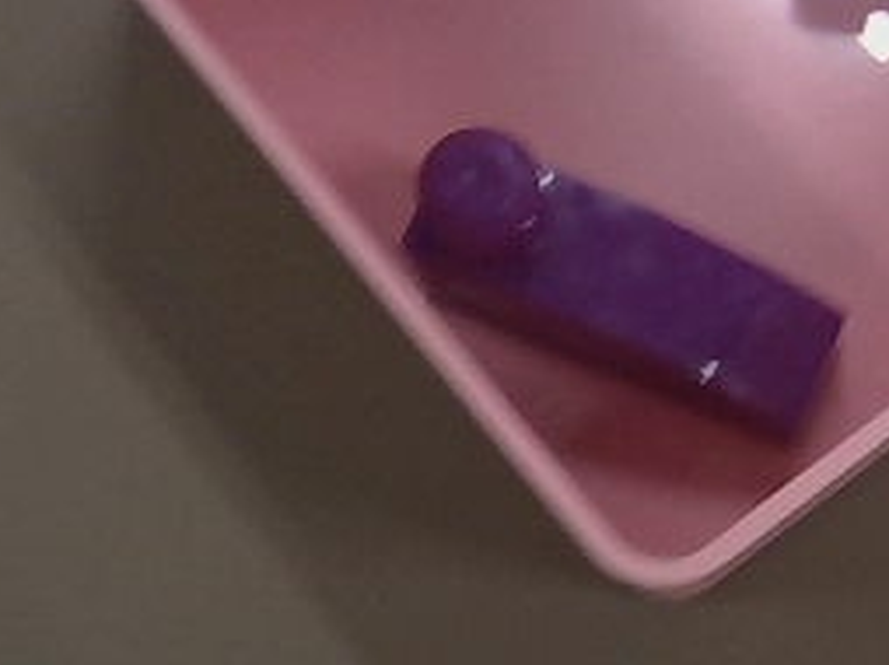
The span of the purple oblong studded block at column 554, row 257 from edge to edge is 4 centimeters.
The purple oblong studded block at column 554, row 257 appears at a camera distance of 35 centimeters.
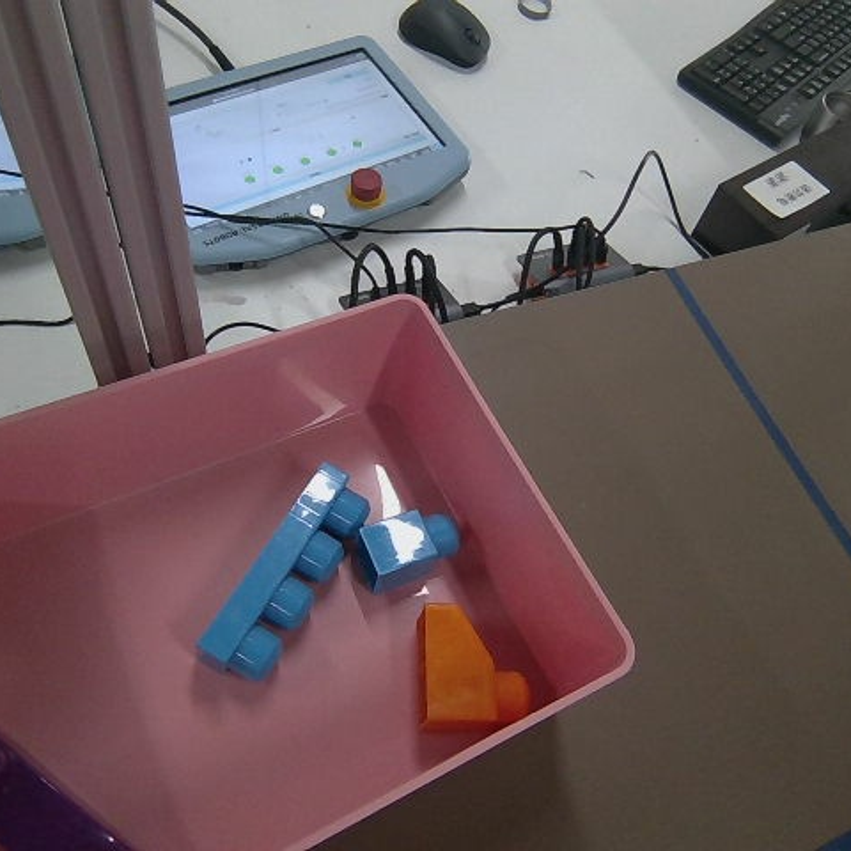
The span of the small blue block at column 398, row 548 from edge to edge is 4 centimeters.
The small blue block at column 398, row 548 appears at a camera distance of 47 centimeters.
